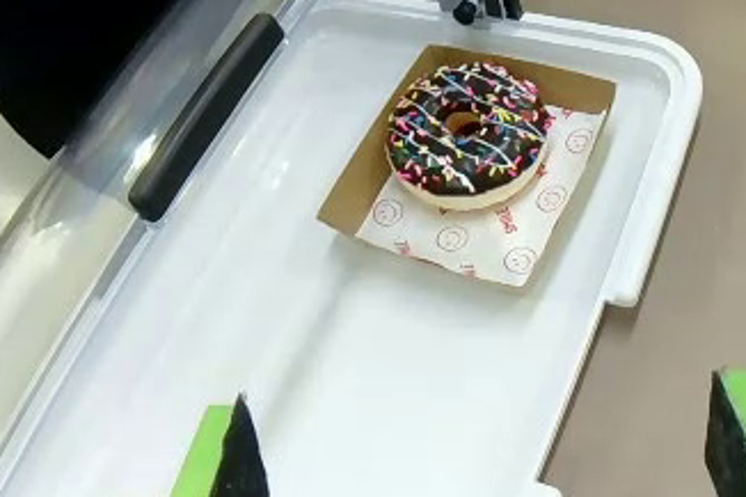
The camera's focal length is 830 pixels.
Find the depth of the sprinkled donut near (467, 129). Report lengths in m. roughly 0.469 metres
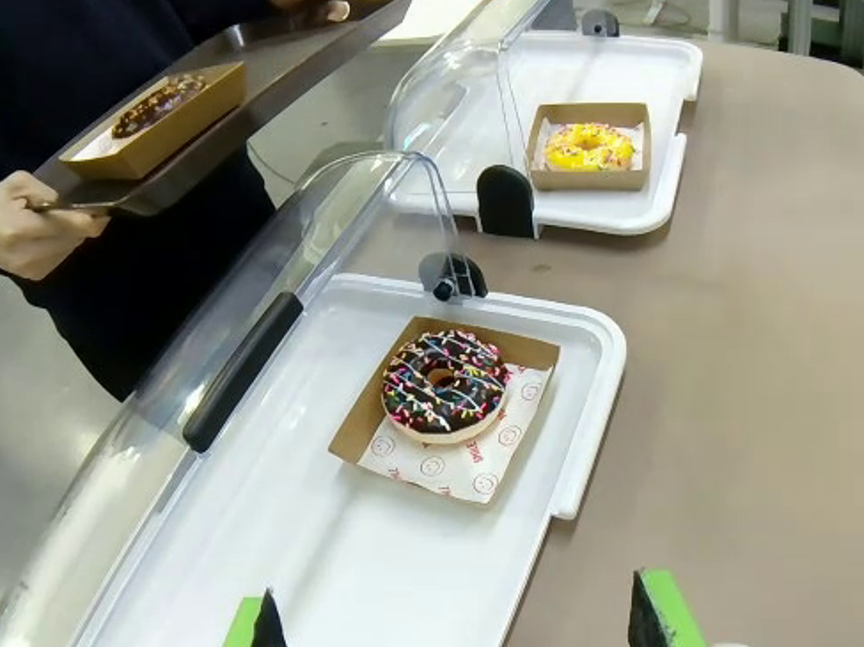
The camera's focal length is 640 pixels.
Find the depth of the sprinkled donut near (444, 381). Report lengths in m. roughly 0.468 metres
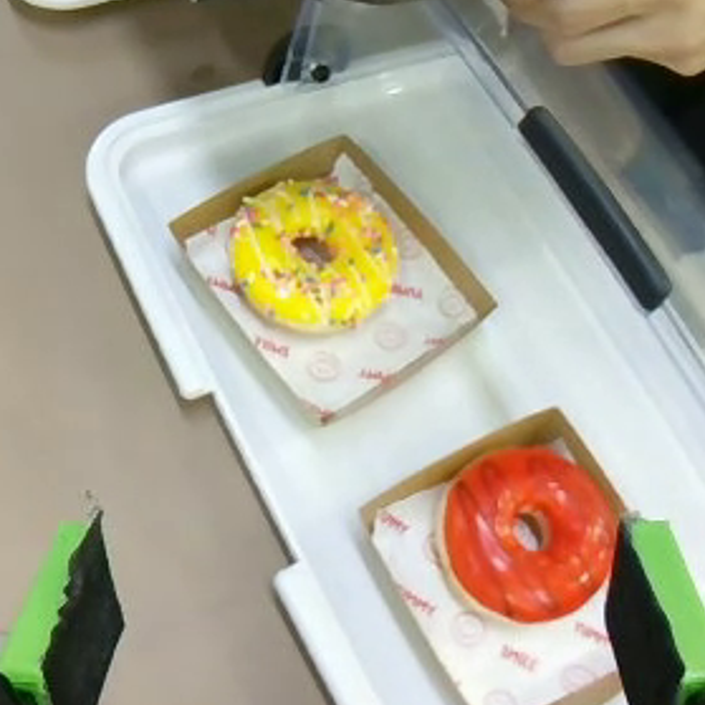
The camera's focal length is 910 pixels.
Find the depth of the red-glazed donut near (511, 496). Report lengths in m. roughly 0.451 metres
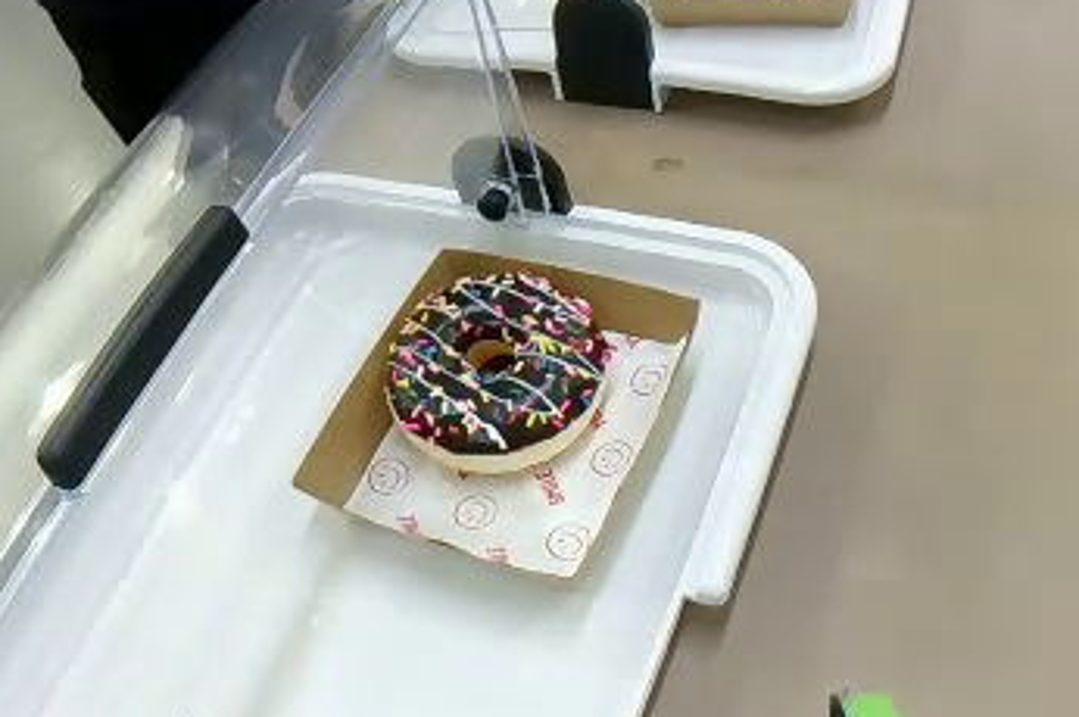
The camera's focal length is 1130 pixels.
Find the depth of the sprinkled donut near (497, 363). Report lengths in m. roughly 0.469 metres
